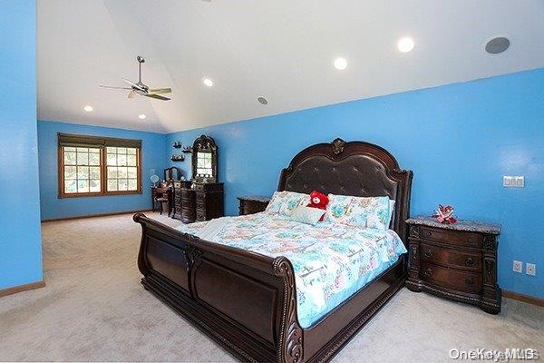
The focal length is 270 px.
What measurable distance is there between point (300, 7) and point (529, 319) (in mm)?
3852

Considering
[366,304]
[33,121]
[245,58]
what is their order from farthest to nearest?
[245,58]
[33,121]
[366,304]

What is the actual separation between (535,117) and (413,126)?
1144 millimetres

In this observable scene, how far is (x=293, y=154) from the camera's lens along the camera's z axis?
16.1ft

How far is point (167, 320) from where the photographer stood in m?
2.47

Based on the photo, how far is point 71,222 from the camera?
22.1ft

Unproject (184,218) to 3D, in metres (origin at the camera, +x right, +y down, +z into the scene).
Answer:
(-2.26, 0.95, 6.95)

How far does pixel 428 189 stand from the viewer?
3447mm

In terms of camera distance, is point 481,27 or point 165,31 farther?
point 165,31

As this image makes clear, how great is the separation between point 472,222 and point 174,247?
3239 mm

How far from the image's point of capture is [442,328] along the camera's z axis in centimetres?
237

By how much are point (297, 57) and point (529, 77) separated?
256 centimetres

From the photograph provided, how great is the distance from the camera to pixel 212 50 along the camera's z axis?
13.6 feet

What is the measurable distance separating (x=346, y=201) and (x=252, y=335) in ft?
6.94

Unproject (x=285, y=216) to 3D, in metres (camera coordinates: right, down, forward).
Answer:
(0.19, 0.49, 3.82)

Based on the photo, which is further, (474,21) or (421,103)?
(421,103)

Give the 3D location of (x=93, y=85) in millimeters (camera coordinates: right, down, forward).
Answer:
(-3913, -2101, 5918)

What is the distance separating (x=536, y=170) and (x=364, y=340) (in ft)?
8.14

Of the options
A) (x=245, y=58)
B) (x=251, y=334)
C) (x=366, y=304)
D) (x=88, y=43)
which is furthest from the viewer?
(x=88, y=43)

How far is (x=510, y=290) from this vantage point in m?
2.94

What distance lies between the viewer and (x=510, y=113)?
9.52 ft

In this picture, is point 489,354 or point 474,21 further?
point 474,21

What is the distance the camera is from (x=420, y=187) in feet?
11.5
